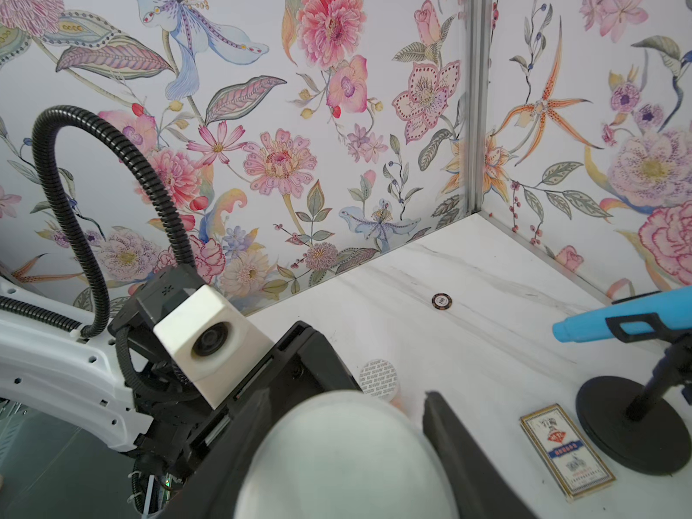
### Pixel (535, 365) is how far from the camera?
approx. 48.4 cm

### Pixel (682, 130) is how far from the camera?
approx. 36.5 cm

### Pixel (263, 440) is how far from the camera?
approx. 8.9 cm

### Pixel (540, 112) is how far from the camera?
approx. 54.1 cm

